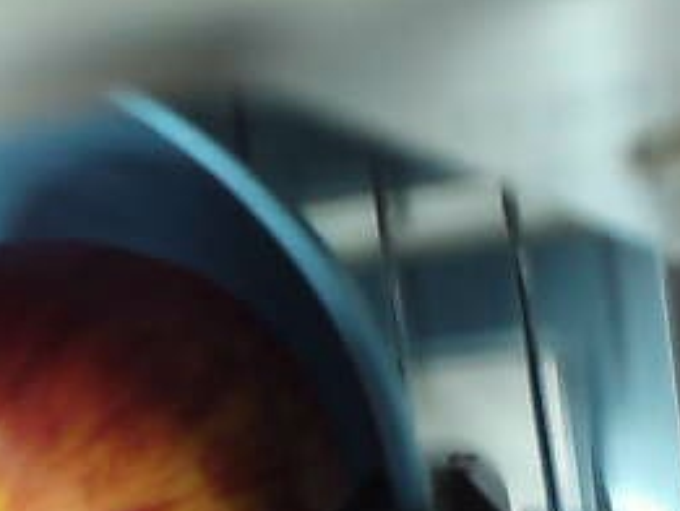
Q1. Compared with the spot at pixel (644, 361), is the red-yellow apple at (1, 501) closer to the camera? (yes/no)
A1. yes

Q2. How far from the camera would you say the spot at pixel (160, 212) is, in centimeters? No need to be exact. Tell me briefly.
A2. The camera sees the spot at pixel (160, 212) at a depth of 15 centimeters.

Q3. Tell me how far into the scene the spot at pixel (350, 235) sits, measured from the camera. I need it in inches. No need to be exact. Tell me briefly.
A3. The spot at pixel (350, 235) lies at roughly 9 inches from the camera.

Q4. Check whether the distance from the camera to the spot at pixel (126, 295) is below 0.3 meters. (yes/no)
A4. yes

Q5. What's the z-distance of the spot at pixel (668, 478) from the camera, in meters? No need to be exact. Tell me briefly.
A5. Relative to the camera, the spot at pixel (668, 478) sits at a depth of 0.20 meters.

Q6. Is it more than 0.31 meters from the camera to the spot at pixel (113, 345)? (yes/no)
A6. no

